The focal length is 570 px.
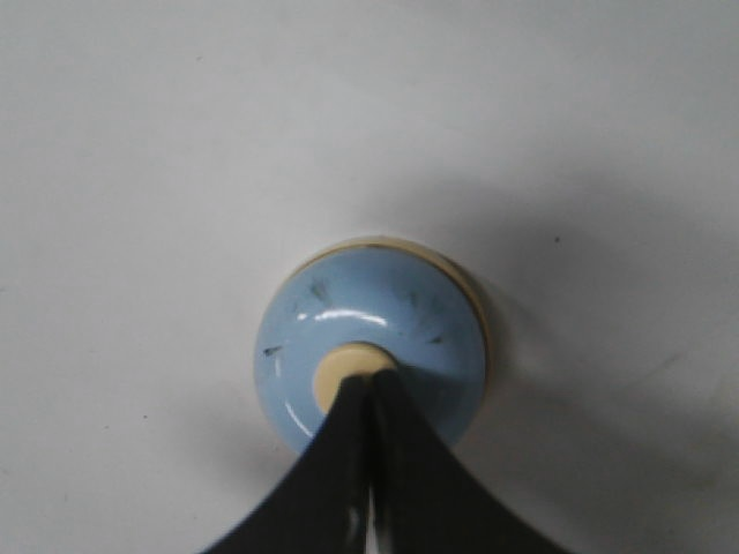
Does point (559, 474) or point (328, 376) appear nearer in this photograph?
point (328, 376)

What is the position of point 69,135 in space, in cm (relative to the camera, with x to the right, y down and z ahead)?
(-8.9, -3.8, 17.2)

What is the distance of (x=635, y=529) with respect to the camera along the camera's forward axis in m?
0.17

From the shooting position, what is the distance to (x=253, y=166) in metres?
0.17

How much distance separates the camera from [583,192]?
0.16 meters

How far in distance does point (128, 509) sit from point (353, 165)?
5.07 inches

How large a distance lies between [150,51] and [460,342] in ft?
0.40

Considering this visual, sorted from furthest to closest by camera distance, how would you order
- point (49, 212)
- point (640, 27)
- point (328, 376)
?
1. point (49, 212)
2. point (640, 27)
3. point (328, 376)

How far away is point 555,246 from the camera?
16.0 centimetres

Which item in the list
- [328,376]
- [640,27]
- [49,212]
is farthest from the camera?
[49,212]

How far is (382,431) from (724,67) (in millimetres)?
135

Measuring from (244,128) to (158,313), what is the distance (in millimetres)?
62

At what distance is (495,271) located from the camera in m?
0.16

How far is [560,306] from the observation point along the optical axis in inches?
6.35

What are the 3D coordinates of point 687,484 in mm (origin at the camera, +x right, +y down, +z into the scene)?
(91, 62, 162)

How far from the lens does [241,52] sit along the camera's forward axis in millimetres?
164

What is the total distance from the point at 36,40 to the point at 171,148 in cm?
5.2

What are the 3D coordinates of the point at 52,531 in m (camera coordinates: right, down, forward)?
(-0.101, 0.086, 0.185)

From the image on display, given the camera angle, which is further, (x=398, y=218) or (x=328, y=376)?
(x=398, y=218)

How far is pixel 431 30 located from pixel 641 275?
8.9 cm

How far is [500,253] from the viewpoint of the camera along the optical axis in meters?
0.16

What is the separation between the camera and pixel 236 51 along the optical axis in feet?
0.54
